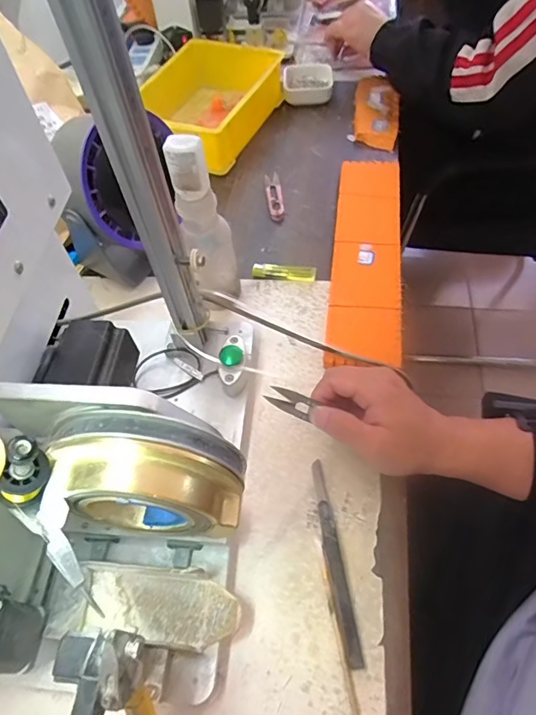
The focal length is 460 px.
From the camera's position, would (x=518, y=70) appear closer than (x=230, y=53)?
Yes

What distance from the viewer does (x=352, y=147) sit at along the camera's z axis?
0.703m

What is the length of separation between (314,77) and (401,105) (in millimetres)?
153

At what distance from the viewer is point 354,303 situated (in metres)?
0.536

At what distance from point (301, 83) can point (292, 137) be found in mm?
128

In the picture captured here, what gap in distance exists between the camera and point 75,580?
9.69 inches

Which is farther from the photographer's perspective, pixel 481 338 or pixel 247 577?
pixel 481 338

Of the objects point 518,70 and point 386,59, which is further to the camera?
point 386,59

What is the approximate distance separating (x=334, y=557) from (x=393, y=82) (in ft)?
2.300

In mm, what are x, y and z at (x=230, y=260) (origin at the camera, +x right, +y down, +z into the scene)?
(-41, -108, 520)

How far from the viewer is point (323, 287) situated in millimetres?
565

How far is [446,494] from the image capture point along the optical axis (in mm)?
465

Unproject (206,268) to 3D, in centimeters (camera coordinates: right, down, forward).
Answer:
(-6.7, -9.6, 50.6)

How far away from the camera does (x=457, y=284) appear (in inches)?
56.30

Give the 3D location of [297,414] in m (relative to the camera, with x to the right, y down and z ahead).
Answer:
(0.027, 0.051, 0.414)

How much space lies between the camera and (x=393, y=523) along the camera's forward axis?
40.9cm

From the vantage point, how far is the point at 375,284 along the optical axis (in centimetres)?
54.9

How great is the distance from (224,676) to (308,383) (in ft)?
0.889

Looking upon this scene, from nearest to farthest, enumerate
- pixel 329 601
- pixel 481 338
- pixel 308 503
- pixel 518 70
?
pixel 329 601 < pixel 308 503 < pixel 518 70 < pixel 481 338

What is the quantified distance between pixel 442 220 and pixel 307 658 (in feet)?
2.526

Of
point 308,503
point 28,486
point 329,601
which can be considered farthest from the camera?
point 308,503

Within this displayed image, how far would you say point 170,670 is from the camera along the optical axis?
332mm

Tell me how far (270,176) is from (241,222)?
0.098 meters
